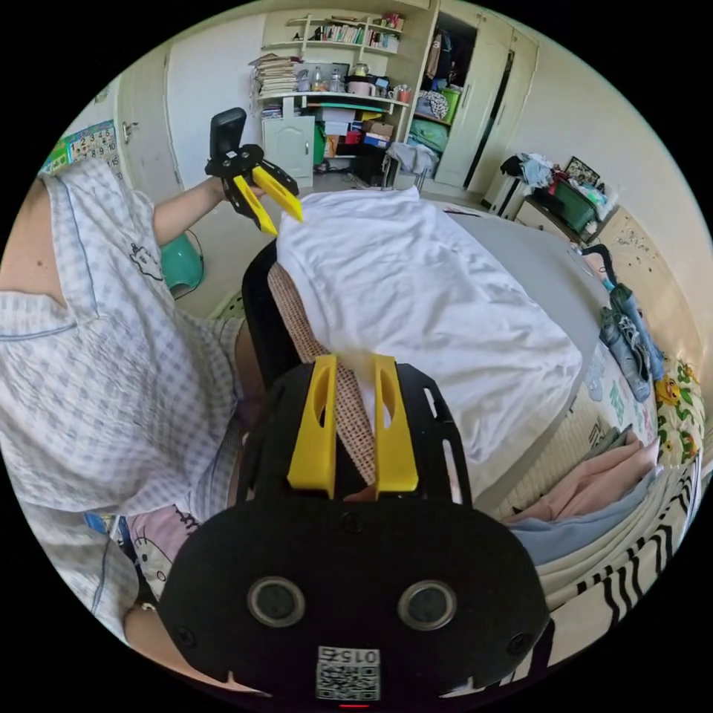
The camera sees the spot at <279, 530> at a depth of 4 cm.
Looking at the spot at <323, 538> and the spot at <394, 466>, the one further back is the spot at <394, 466>.
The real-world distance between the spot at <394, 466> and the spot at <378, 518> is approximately 2 cm.
